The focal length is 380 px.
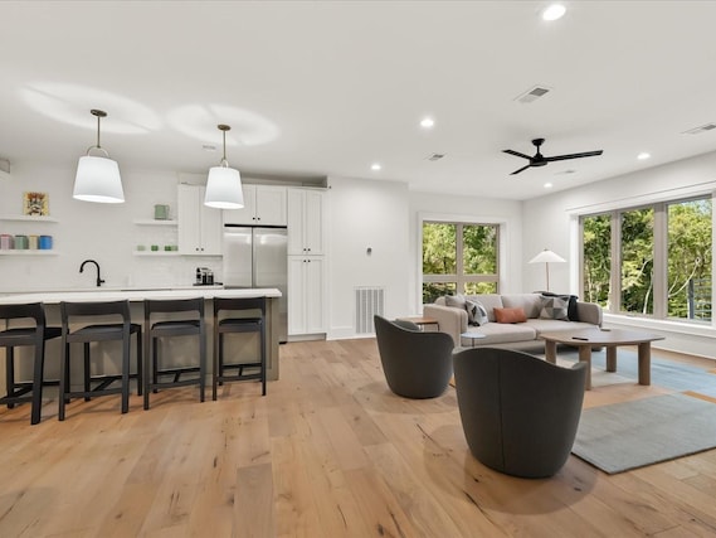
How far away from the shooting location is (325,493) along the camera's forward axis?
1986 mm

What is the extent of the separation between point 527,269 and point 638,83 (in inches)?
207

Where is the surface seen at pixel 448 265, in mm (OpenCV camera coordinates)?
(1881, -79, 7732)

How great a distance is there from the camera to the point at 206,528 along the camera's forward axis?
1.72m

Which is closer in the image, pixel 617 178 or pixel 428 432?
pixel 428 432

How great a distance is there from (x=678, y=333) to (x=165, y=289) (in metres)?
7.21

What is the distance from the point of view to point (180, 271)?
19.3 ft

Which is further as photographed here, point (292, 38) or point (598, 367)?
point (598, 367)

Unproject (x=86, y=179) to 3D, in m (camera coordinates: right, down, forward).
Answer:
(-2.32, -0.77, 3.33)

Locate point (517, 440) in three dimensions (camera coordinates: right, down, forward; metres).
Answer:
(0.87, 0.93, 2.01)

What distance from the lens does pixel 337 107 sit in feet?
11.6

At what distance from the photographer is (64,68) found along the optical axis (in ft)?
9.44

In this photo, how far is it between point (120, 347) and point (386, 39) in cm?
350

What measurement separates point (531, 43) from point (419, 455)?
2770 millimetres

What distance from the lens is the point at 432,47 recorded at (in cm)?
254

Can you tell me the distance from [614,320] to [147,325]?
6626mm

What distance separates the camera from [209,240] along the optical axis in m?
5.71

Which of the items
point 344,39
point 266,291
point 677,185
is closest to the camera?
point 344,39

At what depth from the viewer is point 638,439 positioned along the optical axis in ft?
8.13

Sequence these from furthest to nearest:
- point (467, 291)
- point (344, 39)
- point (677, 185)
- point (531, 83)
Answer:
point (467, 291)
point (677, 185)
point (531, 83)
point (344, 39)

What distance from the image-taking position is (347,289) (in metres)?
6.21

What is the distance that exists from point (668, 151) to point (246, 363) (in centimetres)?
576

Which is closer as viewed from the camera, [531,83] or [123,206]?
[531,83]
